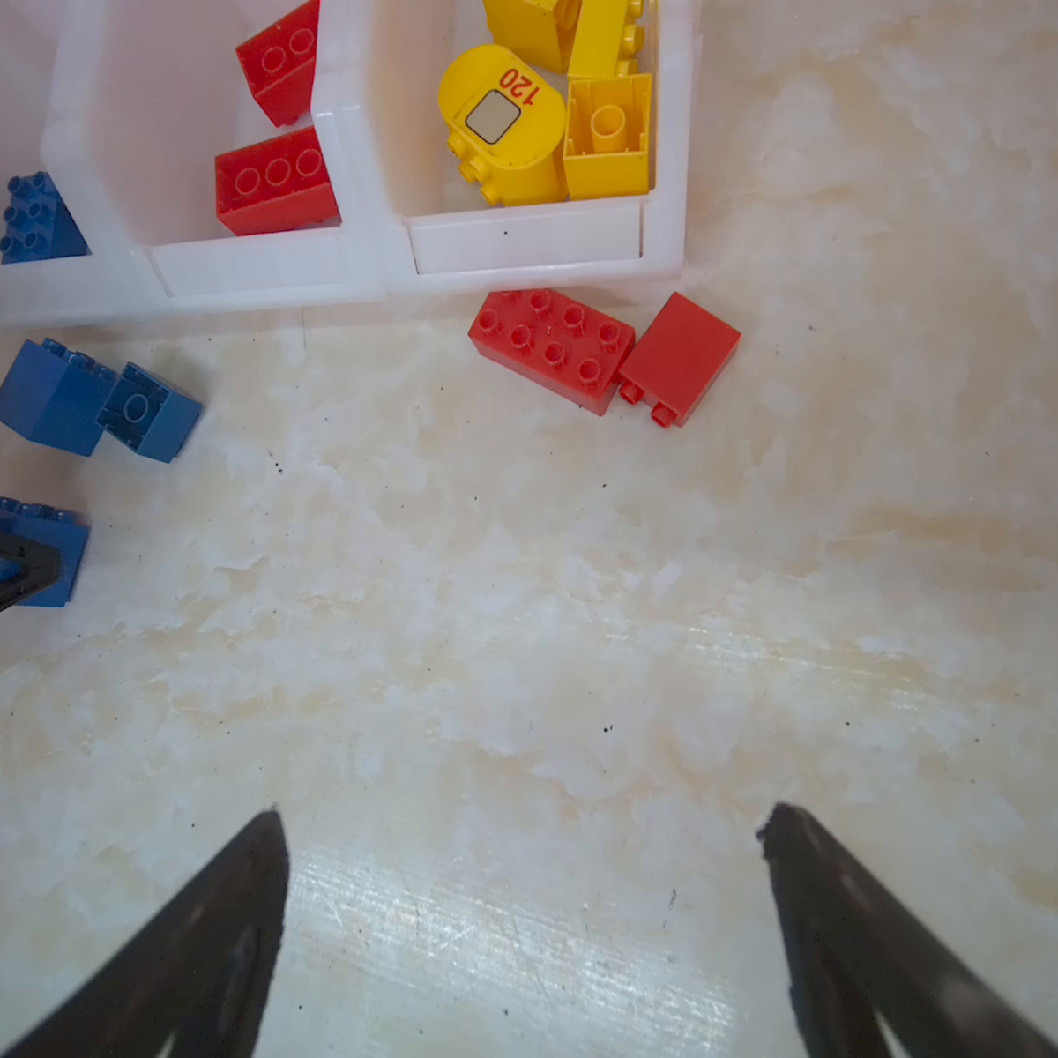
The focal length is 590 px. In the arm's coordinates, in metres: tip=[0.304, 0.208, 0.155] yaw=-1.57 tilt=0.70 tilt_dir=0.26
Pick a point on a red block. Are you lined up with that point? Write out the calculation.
Red block: pixel (562, 343)
Where the gripper would land, going straight down: (601, 734)
Offset right in the image ≈ -0.010 m
Offset up in the image ≈ 0.143 m
Image right, in the arm's axes = (cos(yaw), sin(yaw)) = (cos(-1.57), sin(-1.57)) = (0.001, -1.000)
Image up, in the arm's axes = (-sin(yaw), cos(yaw)) = (1.000, 0.001)
Move = offset right · image right + offset up · image up = -0.010 · (0.001, -1.000) + 0.143 · (1.000, 0.001) = (0.143, 0.010) m
Goal = tip + move = (0.304, 0.208) + (0.143, 0.010) = (0.447, 0.218) m
Length of the move = √(0.143² + 0.010²) = 0.143 m
Lined up (within 0.02 m)? 0.143 ≥ 0.02, so no
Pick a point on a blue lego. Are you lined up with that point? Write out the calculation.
Blue lego: pixel (151, 416)
Where the gripper would land, going straight down: (601, 734)
Offset right in the image ≈ -0.206 m
Offset up in the image ≈ 0.129 m
Image right, in the arm's axes = (cos(yaw), sin(yaw)) = (cos(-1.57), sin(-1.57)) = (0.001, -1.000)
Image up, in the arm's axes = (-sin(yaw), cos(yaw)) = (1.000, 0.001)
Move = offset right · image right + offset up · image up = -0.206 · (0.001, -1.000) + 0.129 · (1.000, 0.001) = (0.129, 0.206) m
Goal = tip + move = (0.304, 0.208) + (0.129, 0.206) = (0.433, 0.414) m
Length of the move = √(0.129² + 0.206²) = 0.243 m
Lined up (within 0.02 m)? 0.243 ≥ 0.02, so no
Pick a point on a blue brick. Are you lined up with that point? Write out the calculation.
Blue brick: pixel (51, 398)
Where the gripper would land, going straight down: (601, 734)
Offset right in the image ≈ -0.251 m
Offset up in the image ≈ 0.136 m
Image right, in the arm's axes = (cos(yaw), sin(yaw)) = (cos(-1.57), sin(-1.57)) = (0.001, -1.000)
Image up, in the arm's axes = (-sin(yaw), cos(yaw)) = (1.000, 0.001)
Move = offset right · image right + offset up · image up = -0.251 · (0.001, -1.000) + 0.136 · (1.000, 0.001) = (0.136, 0.251) m
Goal = tip + move = (0.304, 0.208) + (0.136, 0.251) = (0.440, 0.459) m
Length of the move = √(0.136² + 0.251²) = 0.285 m
Lined up (within 0.02 m)? 0.285 ≥ 0.02, so no
